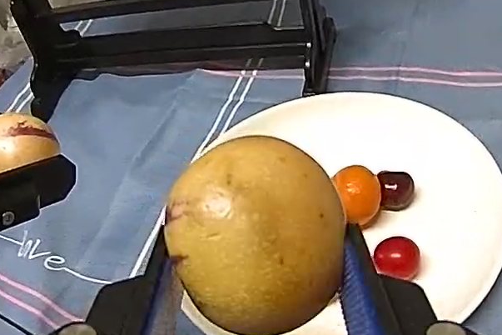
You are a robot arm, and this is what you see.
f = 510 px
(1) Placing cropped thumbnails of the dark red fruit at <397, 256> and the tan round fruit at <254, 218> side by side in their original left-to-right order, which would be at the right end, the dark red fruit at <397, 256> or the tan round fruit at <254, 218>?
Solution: the dark red fruit
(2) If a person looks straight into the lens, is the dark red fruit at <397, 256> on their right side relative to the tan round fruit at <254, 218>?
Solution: no
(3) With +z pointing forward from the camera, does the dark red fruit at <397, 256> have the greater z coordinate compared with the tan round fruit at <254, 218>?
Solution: yes
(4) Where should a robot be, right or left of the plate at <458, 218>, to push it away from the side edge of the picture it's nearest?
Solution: right
